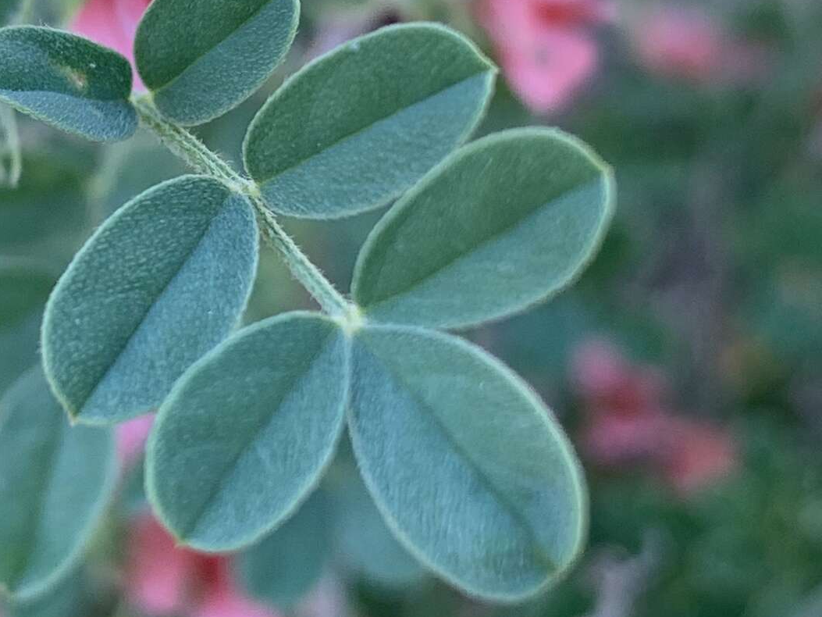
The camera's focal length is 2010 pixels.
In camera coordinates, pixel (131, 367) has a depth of 89 mm.
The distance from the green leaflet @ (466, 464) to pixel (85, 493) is 31 mm.
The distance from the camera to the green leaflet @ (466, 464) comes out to 88 mm.
